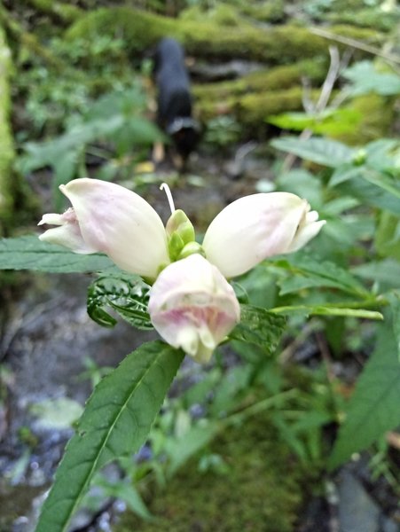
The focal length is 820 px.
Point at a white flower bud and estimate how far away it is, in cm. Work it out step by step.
Location: (110, 226)
Edge pixels: (44, 215), (168, 252)
Span in pixels = sqrt((168 - 44)**2 + (252 - 215)**2) = 129 px
True span ~ 2.9 cm
Depth = focal length * true span / span in pixels = 820 * 2.9 / 129 = 18.4 cm
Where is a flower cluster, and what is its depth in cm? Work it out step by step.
Location: (177, 253)
Edge pixels: (39, 223), (302, 245)
Span in pixels = sqrt((302 - 39)**2 + (245 - 223)**2) = 264 px
True span ~ 6.0 cm
Depth = focal length * true span / span in pixels = 820 * 6.0 / 264 = 18.6 cm
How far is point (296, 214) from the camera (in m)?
0.19
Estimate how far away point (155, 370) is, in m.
0.18
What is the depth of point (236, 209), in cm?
19.1
